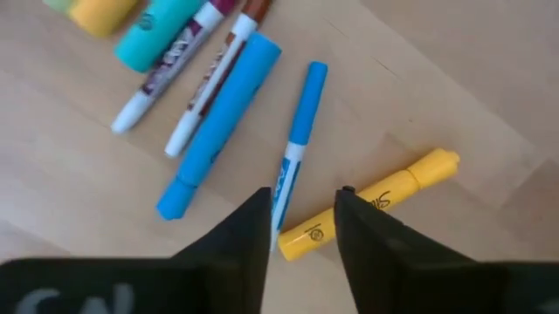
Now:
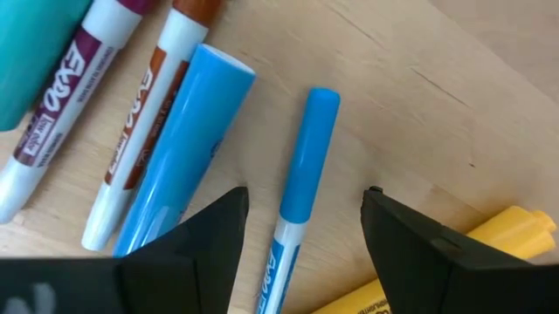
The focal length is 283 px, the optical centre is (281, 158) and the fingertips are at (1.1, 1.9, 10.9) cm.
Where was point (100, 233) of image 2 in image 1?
[178, 144]
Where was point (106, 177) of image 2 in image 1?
[189, 106]
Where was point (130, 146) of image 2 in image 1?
[207, 87]
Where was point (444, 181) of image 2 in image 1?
[393, 130]
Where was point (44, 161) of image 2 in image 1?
[156, 94]
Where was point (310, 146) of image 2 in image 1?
[309, 95]
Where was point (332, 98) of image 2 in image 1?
[323, 68]
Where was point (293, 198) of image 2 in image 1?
[297, 128]
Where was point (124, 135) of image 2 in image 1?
[204, 81]
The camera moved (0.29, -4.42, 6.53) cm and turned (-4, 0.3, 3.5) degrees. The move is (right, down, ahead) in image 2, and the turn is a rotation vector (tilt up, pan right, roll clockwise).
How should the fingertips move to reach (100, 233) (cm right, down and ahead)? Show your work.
Match in image 1: (178, 144)
Lens distortion: small
Corrected for the turn = (178, 144) rotated by (4, -0.3, -3.5) degrees = (175, 130)
Parallax in y = 130 − 233 = -103 px
Pixels from centre = 130 − 158 = -28 px
Depth = (focal length × move down − pixels from centre × move ahead) / parallax = (283 × (-4.42) − (-28) × 6.53) / (-103) = (-1250.86 − (-182.84)) / (-103) = -1068.02 / (-103) = 10.4 cm
Right of the camera ≈ -6.8 cm
Down from the camera ≈ 2.8 cm
Offset = (right, down, depth) − fingertips = (-6.8, 2.8, 10.4) − (1.1, 1.9, 10.9) = (-7.9, 0.9, -0.5) cm
Between the fingers? no
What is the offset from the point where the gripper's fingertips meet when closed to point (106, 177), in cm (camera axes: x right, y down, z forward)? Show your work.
Match in image 1: (189, 106)
Lens distortion: small
Corrected for the turn = (189, 106) rotated by (4, -0.3, -3.5) degrees = (182, 91)
Parallax in y = 91 − 177 = -86 px
Pixels from centre = 91 − 158 = -67 px
Depth = (focal length × move down − pixels from centre × move ahead) / parallax = (283 × (-4.42) − (-67) × 6.53) / (-86) = (-1250.86 − (-437.51)) / (-86) = -813.35 / (-86) = 9.5 cm
Right of the camera = (x − centre x) × depth / focal length = (106 − 281) × 9.5 / 283 = -5.9 cm
Down from the camera = (y − centre y) × depth / focal length = (177 − 158) × 9.5 / 283 = 0.6 cm
Offset = (right, down, depth) − fingertips = (-5.9, 0.6, 9.5) − (1.1, 1.9, 10.9) = (-7.0, -1.3, -1.4) cm
Between the fingers? no
